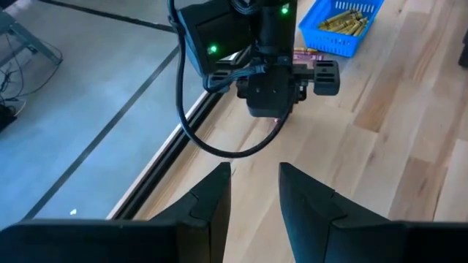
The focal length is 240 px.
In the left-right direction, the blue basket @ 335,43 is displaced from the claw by 6.5 in to the right.
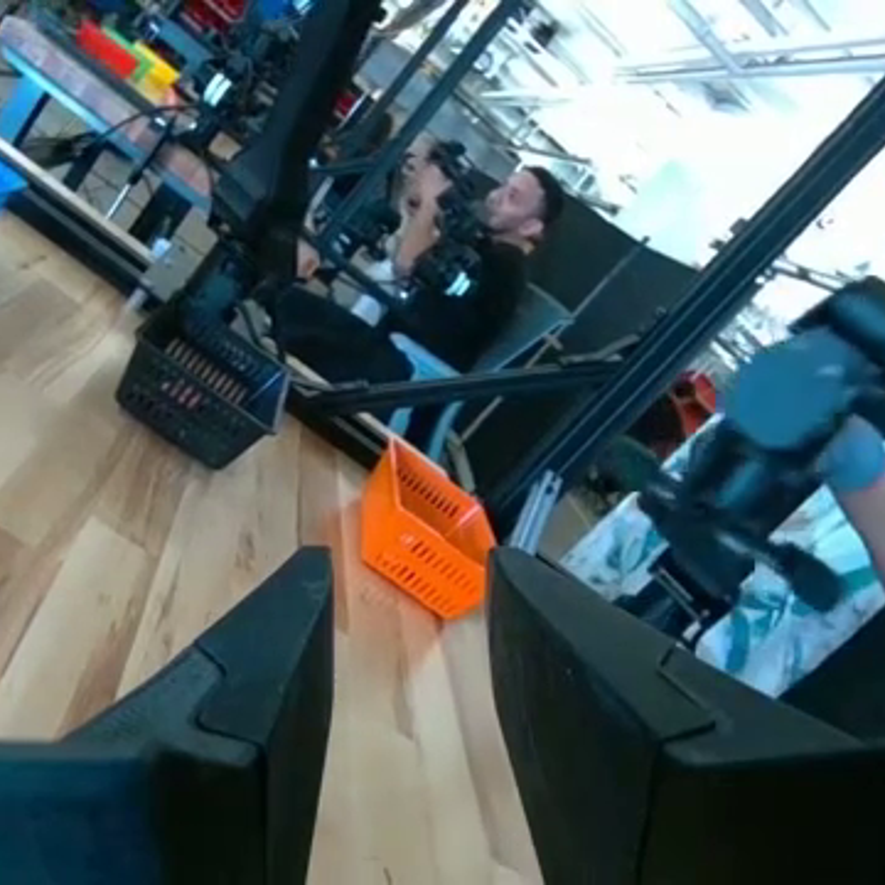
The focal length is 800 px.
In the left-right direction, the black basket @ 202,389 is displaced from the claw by 4.2 in to the left.
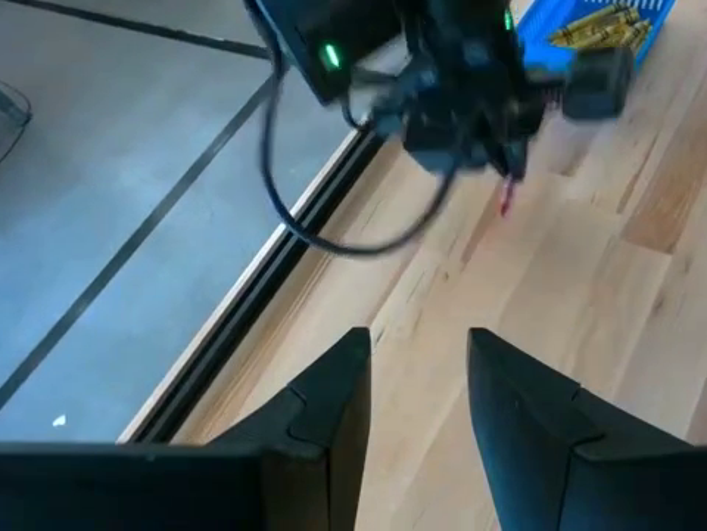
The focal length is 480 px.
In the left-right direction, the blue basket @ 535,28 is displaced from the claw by 5.4 in to the right.
